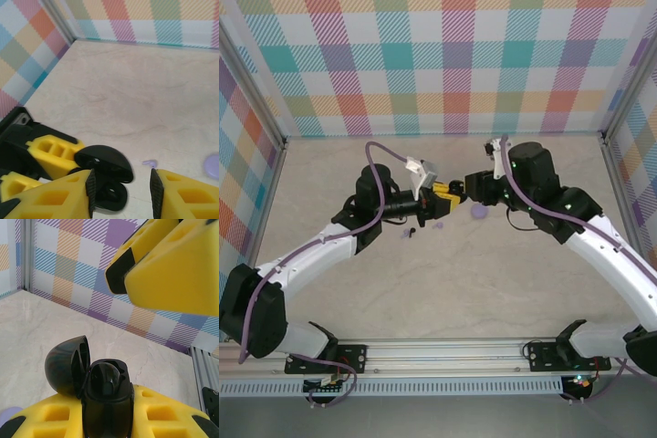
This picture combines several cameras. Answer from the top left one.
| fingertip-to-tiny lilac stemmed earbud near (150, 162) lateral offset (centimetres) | 7 right |
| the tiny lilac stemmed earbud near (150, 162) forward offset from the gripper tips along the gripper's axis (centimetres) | 25 |
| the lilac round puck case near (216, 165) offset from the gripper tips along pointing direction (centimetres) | 20 |
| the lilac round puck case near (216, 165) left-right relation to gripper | right |
